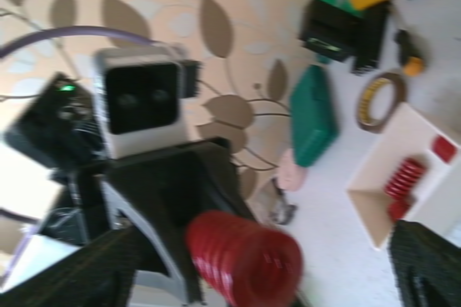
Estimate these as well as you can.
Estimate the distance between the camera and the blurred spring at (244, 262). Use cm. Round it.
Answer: 9 cm or so.
